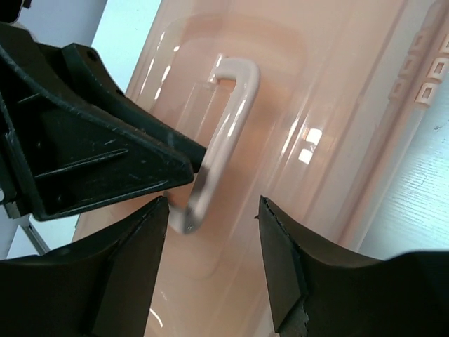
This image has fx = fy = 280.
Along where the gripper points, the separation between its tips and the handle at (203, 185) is 1.9 centimeters.
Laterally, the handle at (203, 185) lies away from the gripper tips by 0.7 centimeters to the left.
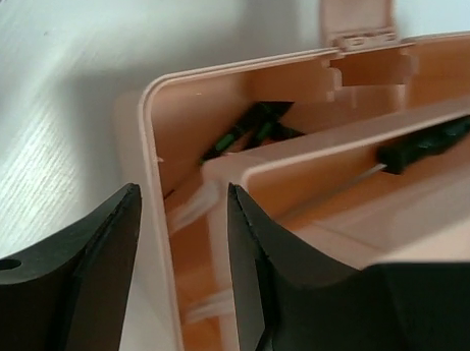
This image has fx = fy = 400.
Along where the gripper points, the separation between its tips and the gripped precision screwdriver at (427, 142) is 11.8 centimeters.
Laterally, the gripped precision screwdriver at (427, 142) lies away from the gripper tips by 18.3 centimeters to the right.
